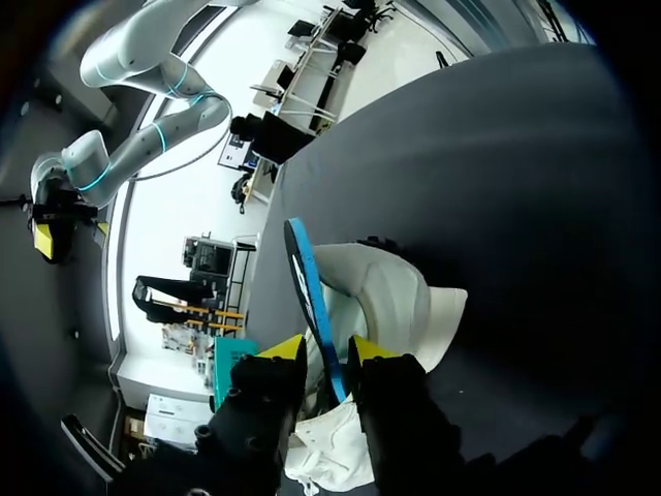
the point at (466, 169) vs the point at (397, 271) closest: point at (397, 271)
the shoe at pixel (398, 295) depth estimate (cm): 12.1
distance between the shoe at pixel (398, 295) and the point at (402, 143) (cm): 20.6
camera range to the point at (402, 143) (cm): 23.7
more distant of the point at (202, 199) / the point at (180, 303): point at (202, 199)
measured depth of the point at (182, 397) (cm): 218.5
the point at (343, 103) camera range (cm): 242.6
